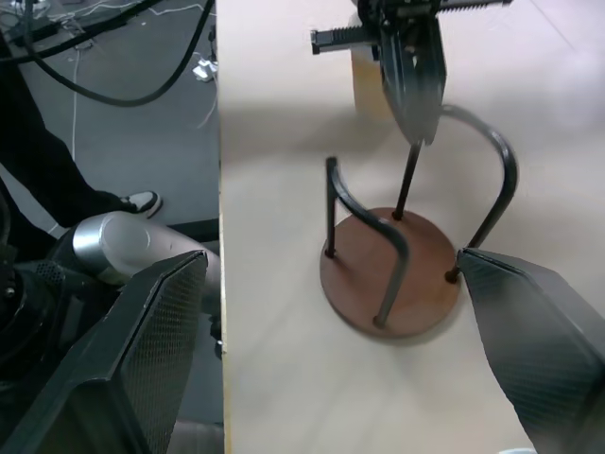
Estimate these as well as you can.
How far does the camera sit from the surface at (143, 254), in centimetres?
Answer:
Around 45.0 cm
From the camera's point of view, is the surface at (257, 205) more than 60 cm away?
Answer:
No
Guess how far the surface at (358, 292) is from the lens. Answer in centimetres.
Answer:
Around 27.0 cm
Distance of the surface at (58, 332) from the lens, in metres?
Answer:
Around 0.335 m
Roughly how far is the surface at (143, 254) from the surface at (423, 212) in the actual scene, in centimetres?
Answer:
Around 32.8 cm
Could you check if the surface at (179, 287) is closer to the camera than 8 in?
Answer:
Yes
